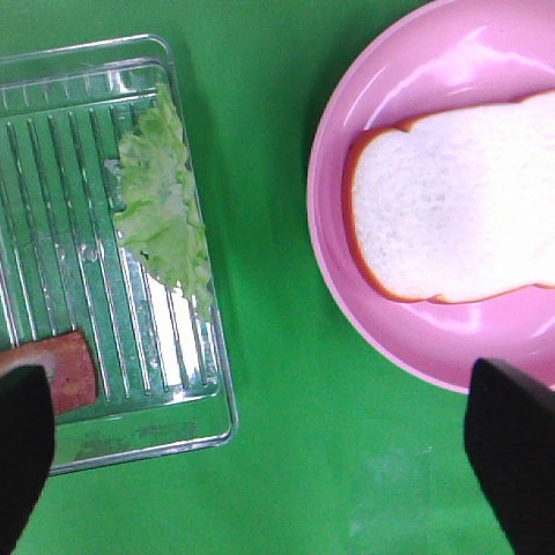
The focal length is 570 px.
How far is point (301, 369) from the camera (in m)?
0.329
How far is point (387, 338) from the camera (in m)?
0.304
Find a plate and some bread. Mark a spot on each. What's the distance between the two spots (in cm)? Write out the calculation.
Plate: at (458, 52), depth ≈ 30.7 cm
Bread: at (471, 201), depth ≈ 29.6 cm
Gap across the image ≈ 8.1 cm
Depth gap = 30.7 - 29.6 = 1.1 cm
Distance = √(gap across the image² + depth gap²) = √(8.1² + 1.1²) = 8.2 cm
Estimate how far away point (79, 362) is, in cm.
31.7
